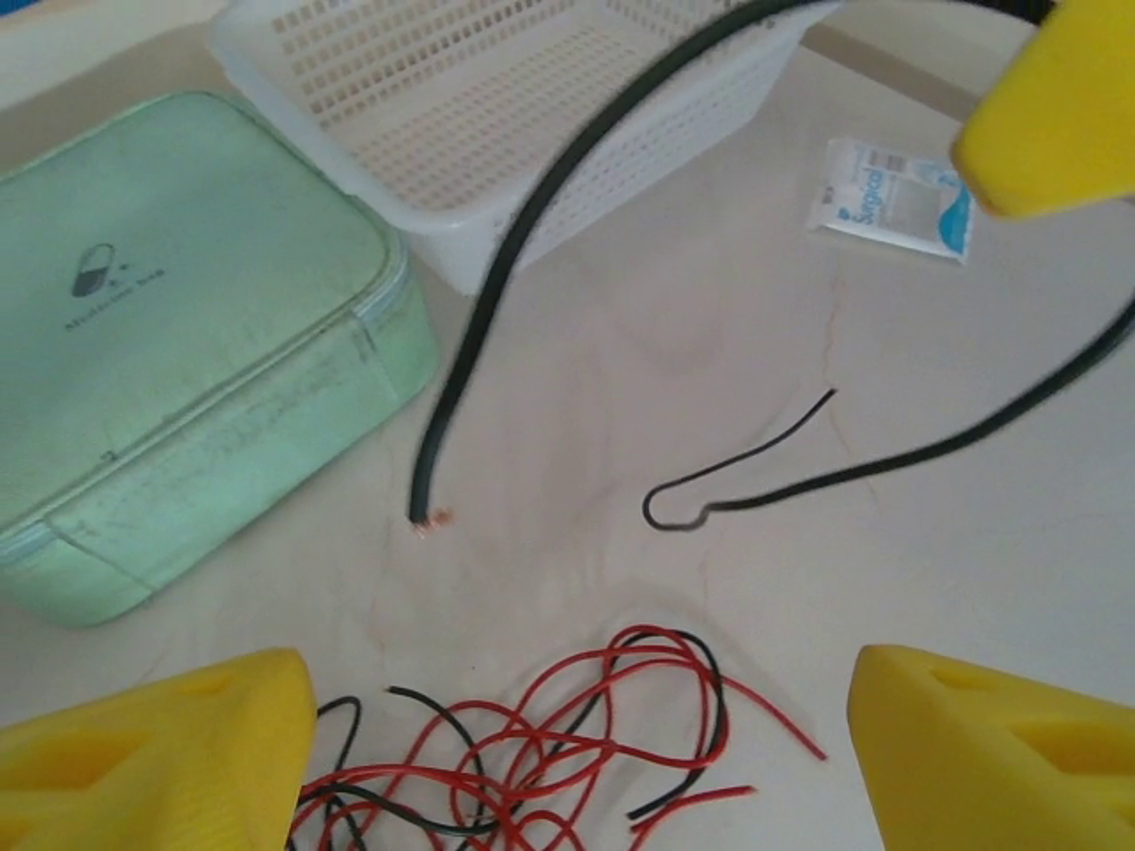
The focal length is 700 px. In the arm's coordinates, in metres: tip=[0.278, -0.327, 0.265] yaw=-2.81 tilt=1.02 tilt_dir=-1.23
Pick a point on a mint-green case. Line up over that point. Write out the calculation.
Mint-green case: at (215, 323)
Going straight down, the gripper lands at: (587, 814)
Offset right in the image ~ -0.171 m
Offset up in the image ~ 0.196 m
Image right, in the arm's axes = (cos(yaw), sin(yaw)) = (cos(-2.81), sin(-2.81)) = (-0.946, -0.326)
Image up, in the arm's axes = (-sin(yaw), cos(yaw)) = (0.326, -0.946)
Move = offset right * image right + offset up * image up = -0.171 * (-0.946, -0.326) + 0.196 * (0.326, -0.946) = (0.226, -0.130) m
Target = tip + move = (0.278, -0.327) + (0.226, -0.130) = (0.504, -0.457) m
Length of the move = sqrt(0.226**2 + (-0.130)**2) = 0.261 m
Lined up before moving (within 0.02 m)? 0.261 >= 0.02, so no
